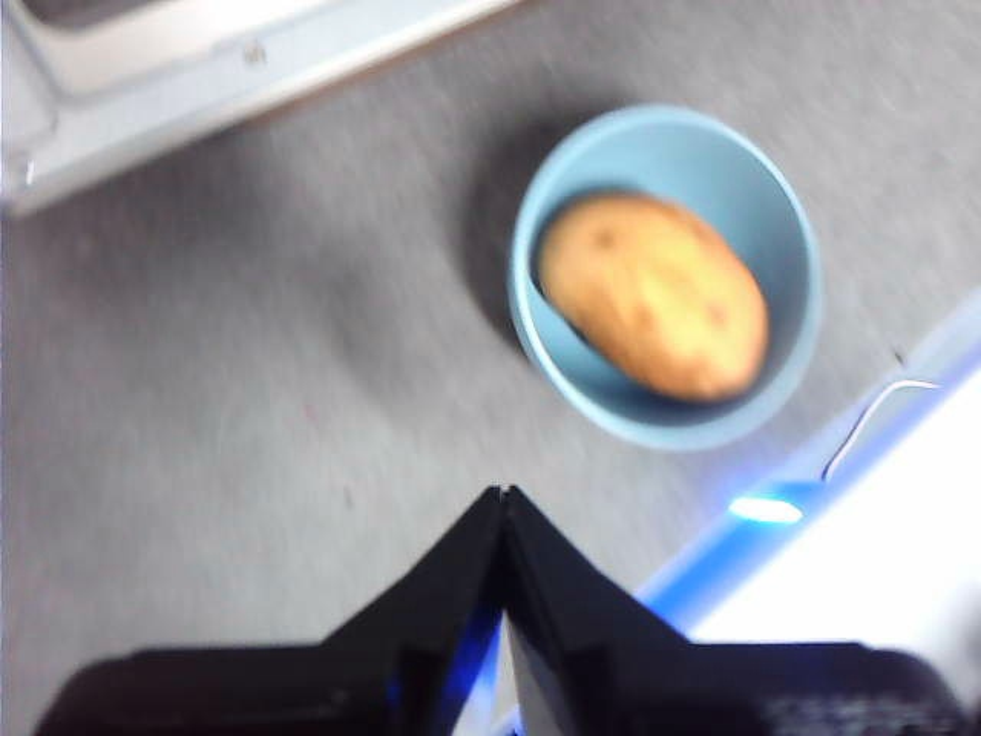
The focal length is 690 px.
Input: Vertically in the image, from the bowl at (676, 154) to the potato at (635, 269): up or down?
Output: Down.
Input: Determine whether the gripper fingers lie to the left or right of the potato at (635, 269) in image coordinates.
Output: Left.
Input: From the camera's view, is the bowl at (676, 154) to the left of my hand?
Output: No.
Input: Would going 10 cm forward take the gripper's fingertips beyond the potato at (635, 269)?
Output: No.
